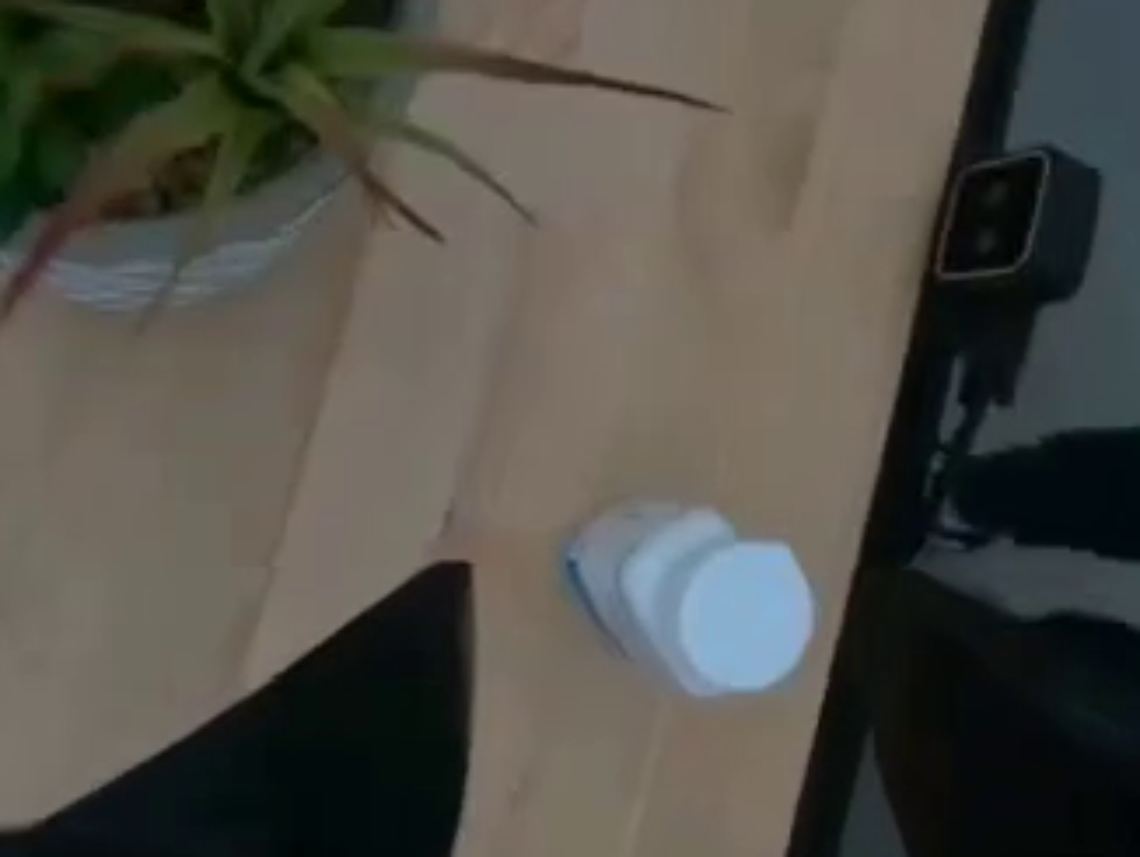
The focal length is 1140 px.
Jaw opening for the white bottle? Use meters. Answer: 0.046
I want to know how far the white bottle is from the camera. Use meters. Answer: 0.302
